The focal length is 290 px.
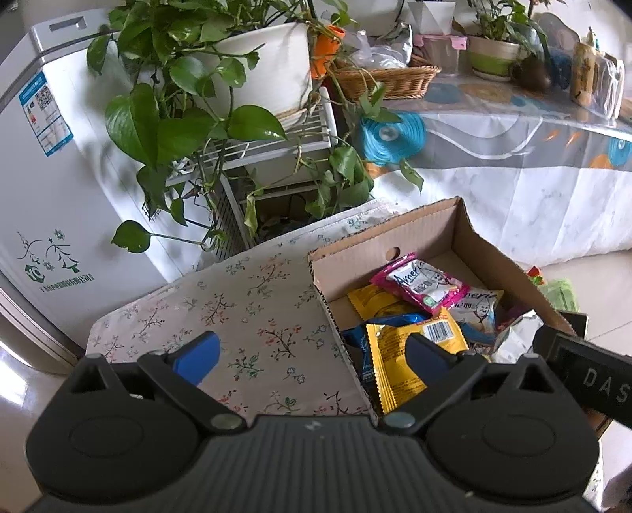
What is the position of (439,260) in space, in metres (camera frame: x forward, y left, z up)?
(0.342, -0.155, 0.006)

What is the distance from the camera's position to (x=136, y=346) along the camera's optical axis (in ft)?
1.181

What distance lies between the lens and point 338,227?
440 mm

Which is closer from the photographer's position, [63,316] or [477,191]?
[477,191]

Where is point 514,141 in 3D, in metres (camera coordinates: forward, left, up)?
(0.383, -0.340, 0.210)

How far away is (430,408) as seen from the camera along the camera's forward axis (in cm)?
6.3

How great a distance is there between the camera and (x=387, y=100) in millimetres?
425

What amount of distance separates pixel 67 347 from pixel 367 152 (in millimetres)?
956

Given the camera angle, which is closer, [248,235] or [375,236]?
[375,236]

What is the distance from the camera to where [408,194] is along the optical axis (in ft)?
1.573

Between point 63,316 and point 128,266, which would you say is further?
point 63,316

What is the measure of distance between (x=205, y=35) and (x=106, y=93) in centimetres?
19.2

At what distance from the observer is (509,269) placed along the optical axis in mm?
258

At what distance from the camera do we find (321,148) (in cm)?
32.5

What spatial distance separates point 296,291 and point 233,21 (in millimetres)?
341

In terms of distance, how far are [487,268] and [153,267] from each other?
46.2 cm

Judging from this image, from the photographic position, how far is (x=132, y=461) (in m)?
0.040

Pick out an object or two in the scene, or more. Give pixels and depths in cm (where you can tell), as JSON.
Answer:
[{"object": "white fridge", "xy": [44, 190]}, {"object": "white wire rack", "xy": [253, 146]}, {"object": "pink packet", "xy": [418, 282], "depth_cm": 28.5}, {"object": "floral-cloth table", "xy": [253, 300], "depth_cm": 37.9}, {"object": "yellow packet", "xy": [398, 363]}]
